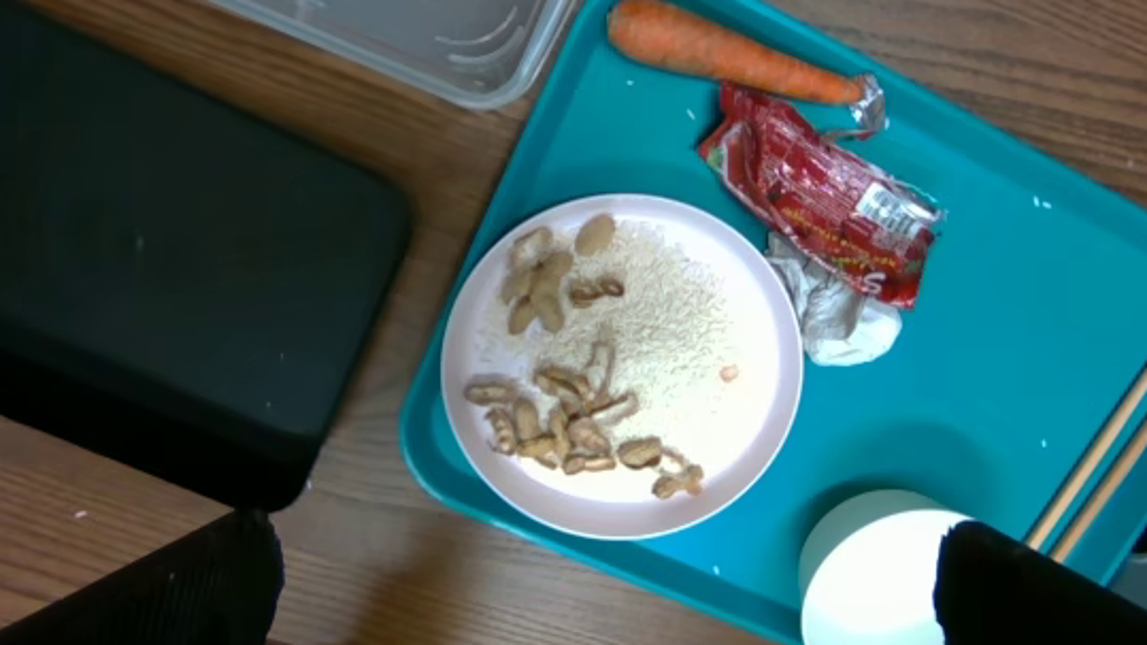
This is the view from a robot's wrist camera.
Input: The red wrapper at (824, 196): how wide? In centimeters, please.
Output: Best guess: 5.4 cm.
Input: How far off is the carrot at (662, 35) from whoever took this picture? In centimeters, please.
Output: I'd estimate 31.7 cm.
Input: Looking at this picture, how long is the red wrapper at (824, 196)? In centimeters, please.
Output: 12.3 cm end to end.
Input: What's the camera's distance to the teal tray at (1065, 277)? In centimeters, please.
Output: Its depth is about 37.7 cm.
